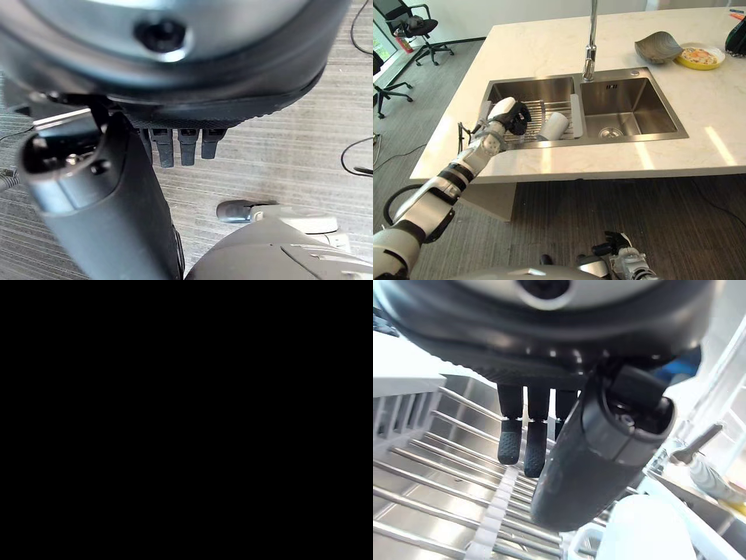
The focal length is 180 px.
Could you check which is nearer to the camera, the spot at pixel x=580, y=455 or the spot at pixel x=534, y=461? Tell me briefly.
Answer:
The spot at pixel x=580, y=455 is nearer the lens.
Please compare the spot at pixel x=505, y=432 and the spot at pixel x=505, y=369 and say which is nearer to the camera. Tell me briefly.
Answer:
The spot at pixel x=505, y=369.
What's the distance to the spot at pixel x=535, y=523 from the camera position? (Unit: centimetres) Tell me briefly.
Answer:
It's about 9.2 centimeters away.
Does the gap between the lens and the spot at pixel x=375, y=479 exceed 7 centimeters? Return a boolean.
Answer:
true
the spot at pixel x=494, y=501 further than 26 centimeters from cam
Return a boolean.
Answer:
false
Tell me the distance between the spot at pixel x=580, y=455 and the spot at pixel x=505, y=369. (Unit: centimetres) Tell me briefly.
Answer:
It's about 4.0 centimeters.
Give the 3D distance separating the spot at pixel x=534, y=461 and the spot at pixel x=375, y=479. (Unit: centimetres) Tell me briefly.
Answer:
roughly 14.8 centimeters
